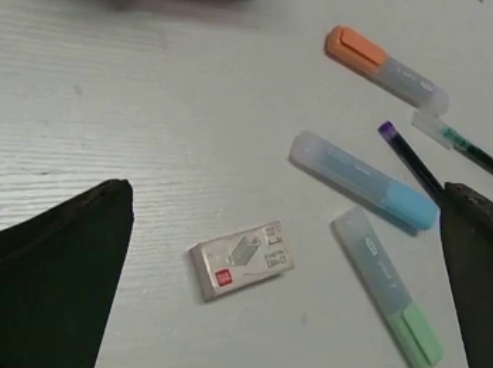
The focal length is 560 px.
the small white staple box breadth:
29 mm
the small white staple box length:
55 mm
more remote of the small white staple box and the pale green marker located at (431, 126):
the pale green marker
